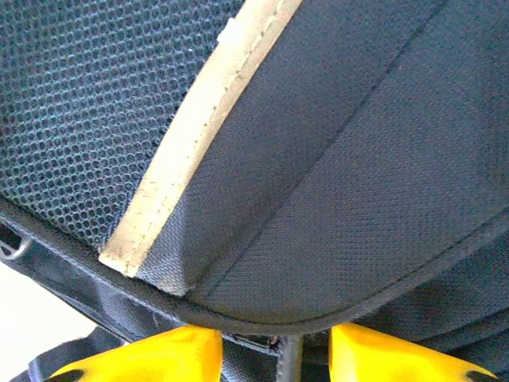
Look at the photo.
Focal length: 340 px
**Question:** Is the bag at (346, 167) less than 4 inches from where the fingers end? (Y/N)
**Answer:** Y

